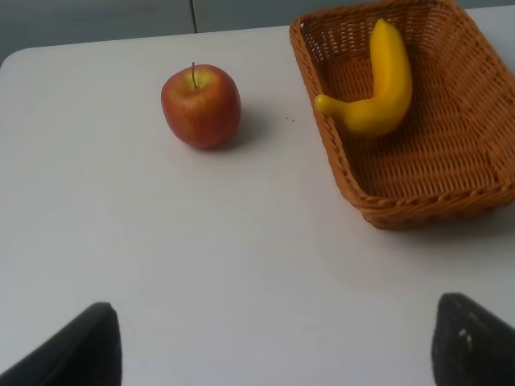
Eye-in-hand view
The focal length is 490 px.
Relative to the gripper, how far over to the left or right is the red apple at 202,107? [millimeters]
Left: 58 mm
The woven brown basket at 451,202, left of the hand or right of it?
Right
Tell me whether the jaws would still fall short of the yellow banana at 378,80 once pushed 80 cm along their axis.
No
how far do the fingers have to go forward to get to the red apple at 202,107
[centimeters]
35.7 cm
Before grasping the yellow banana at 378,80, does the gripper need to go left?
No
